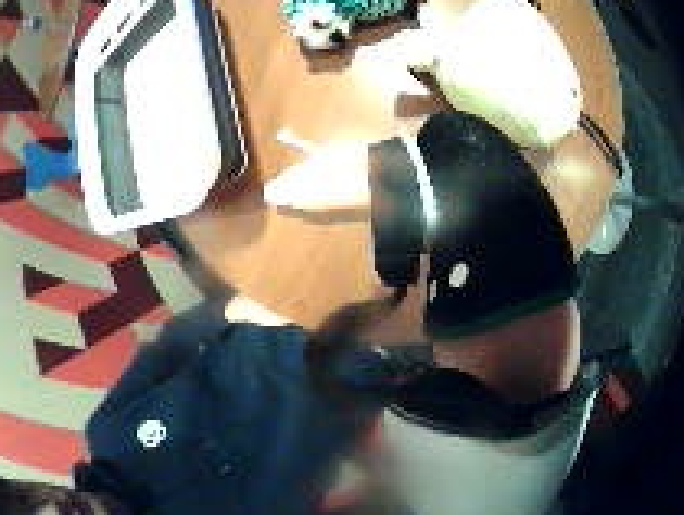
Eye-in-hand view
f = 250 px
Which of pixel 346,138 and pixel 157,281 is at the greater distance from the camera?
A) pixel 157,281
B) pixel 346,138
A
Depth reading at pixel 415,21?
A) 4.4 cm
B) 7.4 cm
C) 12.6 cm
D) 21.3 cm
D
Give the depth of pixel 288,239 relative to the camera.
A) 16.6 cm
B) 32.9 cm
B
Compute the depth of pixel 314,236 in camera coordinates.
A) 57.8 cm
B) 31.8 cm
B
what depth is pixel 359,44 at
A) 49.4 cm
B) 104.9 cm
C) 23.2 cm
C
